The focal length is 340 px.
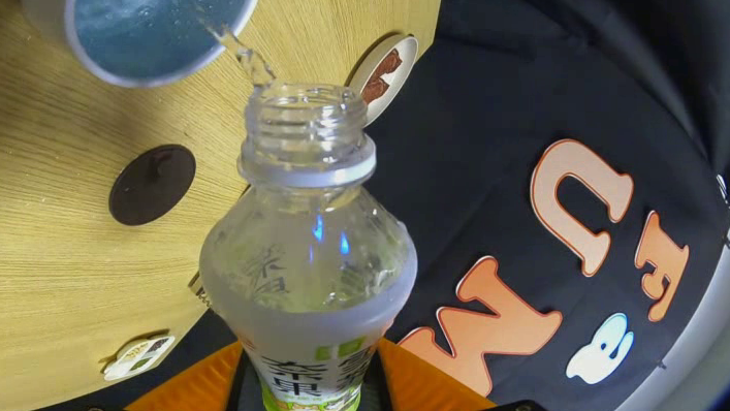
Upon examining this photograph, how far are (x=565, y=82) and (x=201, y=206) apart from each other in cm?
91.1

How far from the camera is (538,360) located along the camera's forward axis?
0.640 metres

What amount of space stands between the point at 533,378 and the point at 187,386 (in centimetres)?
82.5

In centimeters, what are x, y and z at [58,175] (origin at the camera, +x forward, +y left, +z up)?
(15.7, 20.3, 2.3)

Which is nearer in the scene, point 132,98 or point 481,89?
point 132,98

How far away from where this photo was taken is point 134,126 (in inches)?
7.98

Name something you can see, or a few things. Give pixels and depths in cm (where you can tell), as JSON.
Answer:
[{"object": "dark round coaster", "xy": [151, 183], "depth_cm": 26.3}, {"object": "clear plastic bottle", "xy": [308, 269]}, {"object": "black cloth wall", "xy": [571, 71], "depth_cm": 74.1}, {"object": "round white sticker-like disc", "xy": [384, 78], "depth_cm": 54.0}]

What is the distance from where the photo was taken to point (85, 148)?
168 mm

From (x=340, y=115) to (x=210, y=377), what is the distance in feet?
0.364

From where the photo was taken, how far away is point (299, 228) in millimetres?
77

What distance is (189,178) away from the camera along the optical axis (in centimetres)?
32.0

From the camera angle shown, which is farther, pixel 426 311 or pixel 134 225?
pixel 426 311

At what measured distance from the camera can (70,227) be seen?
7.61 inches

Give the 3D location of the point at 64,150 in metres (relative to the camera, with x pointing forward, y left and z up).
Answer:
(0.151, 0.191, 0.041)

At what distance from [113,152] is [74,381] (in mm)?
481

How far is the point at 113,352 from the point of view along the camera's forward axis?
1.245ft

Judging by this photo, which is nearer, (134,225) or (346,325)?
(346,325)

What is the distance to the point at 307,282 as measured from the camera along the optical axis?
0.076m
